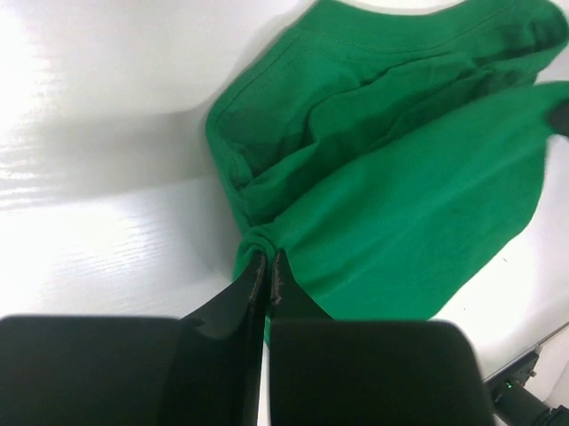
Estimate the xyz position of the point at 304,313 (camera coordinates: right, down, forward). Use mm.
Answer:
(5, 23, 81)

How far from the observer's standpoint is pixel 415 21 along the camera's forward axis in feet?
0.638

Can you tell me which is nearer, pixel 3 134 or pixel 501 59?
pixel 3 134

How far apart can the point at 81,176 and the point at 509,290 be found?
479 mm

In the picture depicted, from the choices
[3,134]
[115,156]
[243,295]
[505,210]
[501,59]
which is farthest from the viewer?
[505,210]

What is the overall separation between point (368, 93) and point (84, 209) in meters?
0.154

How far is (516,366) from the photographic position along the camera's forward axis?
1.845 feet

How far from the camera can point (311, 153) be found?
180 millimetres

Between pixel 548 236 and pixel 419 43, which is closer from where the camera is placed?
pixel 419 43

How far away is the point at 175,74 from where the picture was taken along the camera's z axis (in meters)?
0.149

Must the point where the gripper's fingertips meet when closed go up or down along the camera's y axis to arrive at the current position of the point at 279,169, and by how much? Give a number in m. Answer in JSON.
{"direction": "up", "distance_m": 0.039}

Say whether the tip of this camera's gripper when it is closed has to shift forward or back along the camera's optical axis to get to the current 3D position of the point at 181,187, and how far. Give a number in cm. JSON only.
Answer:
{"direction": "forward", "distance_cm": 2.1}

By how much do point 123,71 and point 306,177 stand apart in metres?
0.095

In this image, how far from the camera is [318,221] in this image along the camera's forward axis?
156 mm

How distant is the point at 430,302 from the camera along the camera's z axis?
0.264 m

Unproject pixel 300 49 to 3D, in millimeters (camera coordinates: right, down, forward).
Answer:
(7, -80, 166)

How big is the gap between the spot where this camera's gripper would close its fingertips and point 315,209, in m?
0.028

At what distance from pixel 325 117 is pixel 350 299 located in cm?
11.3

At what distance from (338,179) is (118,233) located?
0.106 metres

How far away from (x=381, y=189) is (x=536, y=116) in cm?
10.5

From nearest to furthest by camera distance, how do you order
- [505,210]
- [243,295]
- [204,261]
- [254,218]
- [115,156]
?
[243,295] → [115,156] → [254,218] → [204,261] → [505,210]

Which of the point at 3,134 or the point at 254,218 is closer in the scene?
the point at 3,134

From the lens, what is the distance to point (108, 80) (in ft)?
0.452

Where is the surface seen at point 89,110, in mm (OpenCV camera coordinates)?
(-78, -42, 139)

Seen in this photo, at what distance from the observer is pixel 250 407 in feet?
0.233

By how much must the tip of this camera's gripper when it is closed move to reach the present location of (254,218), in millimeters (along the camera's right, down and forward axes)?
(-9, -15, 23)

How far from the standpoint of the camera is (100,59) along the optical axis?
0.439 feet
